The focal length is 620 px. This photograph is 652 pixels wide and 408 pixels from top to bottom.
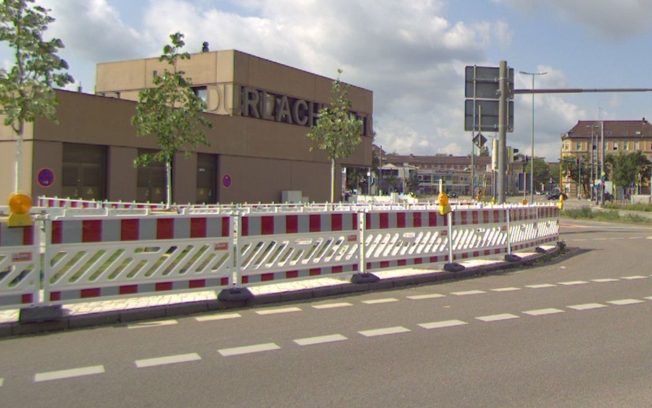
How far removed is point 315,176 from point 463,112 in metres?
13.8

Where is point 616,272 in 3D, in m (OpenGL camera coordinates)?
(5.00, -1.16, -10.14)

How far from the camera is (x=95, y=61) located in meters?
34.1

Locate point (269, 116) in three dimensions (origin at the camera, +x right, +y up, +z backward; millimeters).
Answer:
(-2733, 4185, -31694)

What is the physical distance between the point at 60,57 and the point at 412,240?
30.9ft

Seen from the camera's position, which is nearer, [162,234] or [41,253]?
[162,234]

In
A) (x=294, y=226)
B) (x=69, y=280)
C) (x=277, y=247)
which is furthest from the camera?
(x=277, y=247)

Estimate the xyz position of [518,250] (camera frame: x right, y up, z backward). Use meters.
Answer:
(4.25, -1.01, -13.39)

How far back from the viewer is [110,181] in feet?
80.2

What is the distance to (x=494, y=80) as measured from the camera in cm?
2256

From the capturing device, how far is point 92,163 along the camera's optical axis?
24175mm

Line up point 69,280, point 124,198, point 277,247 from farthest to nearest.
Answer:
1. point 124,198
2. point 277,247
3. point 69,280

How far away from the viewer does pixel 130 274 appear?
1127 centimetres

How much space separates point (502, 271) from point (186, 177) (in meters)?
18.8

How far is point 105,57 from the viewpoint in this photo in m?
33.7

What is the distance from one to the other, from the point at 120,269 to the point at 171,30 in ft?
24.6

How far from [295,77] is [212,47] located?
507cm

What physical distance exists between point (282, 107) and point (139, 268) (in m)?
20.9

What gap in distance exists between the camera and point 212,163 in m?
29.0

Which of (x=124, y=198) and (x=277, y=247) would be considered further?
(x=124, y=198)

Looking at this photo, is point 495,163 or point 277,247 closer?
point 277,247

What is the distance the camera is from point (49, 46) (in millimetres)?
11540

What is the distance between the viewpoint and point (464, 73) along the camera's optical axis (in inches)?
891
